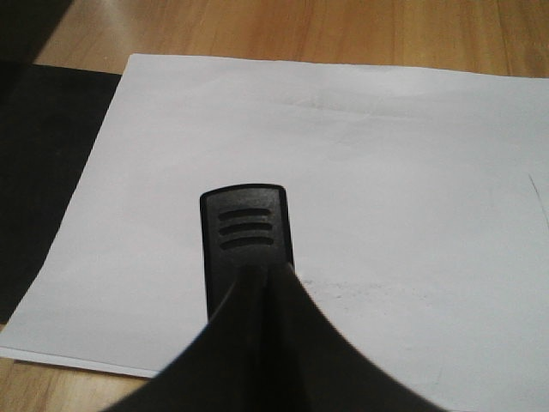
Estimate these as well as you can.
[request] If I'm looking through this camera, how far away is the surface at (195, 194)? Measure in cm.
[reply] 26.0 cm
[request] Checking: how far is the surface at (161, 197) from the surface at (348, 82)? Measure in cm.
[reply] 15.4 cm
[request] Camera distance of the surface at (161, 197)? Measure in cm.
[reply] 26.1 cm
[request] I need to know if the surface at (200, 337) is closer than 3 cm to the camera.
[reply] no
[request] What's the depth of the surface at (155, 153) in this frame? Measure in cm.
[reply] 28.0 cm
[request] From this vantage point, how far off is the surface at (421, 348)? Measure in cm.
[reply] 20.4 cm
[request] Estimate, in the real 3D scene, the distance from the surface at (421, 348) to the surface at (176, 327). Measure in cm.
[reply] 12.2 cm
